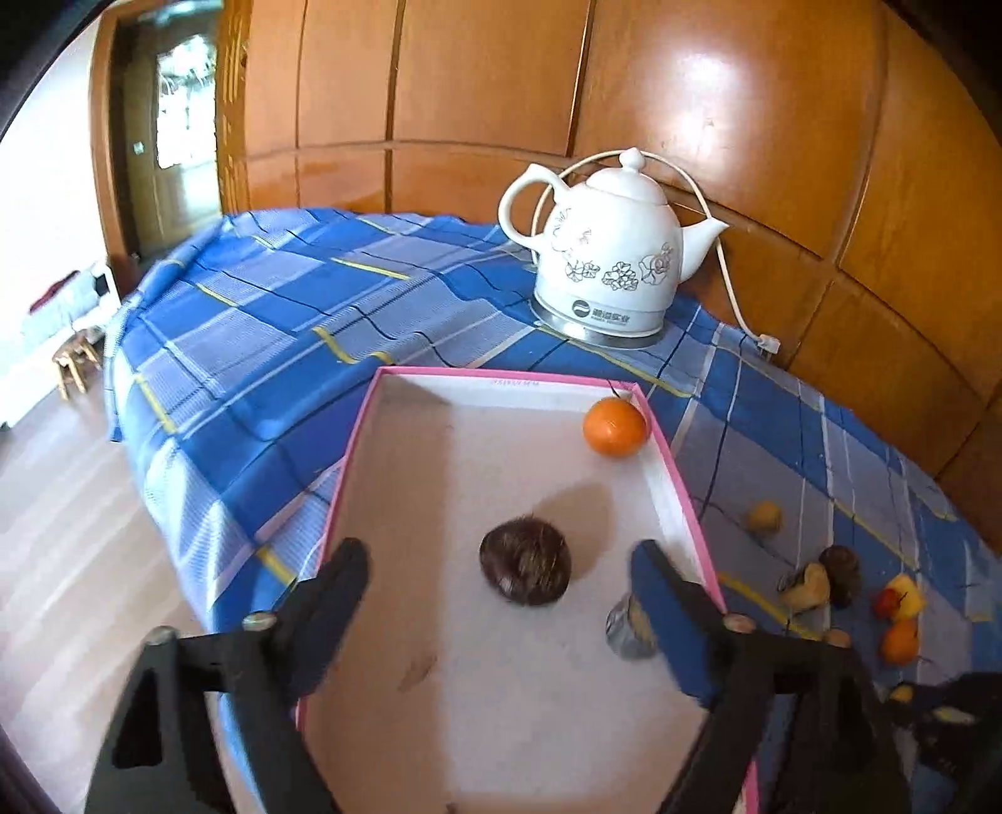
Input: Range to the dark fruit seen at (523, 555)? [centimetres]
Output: ~17.2cm.
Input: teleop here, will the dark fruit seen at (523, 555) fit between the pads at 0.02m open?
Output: No.
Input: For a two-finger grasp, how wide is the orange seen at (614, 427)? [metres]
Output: ~0.040m.
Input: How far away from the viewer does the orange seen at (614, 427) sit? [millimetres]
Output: ~227mm.
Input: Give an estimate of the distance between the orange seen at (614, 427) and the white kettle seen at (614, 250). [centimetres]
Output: ~18.1cm.
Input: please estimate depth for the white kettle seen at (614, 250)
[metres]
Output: ~0.304m.
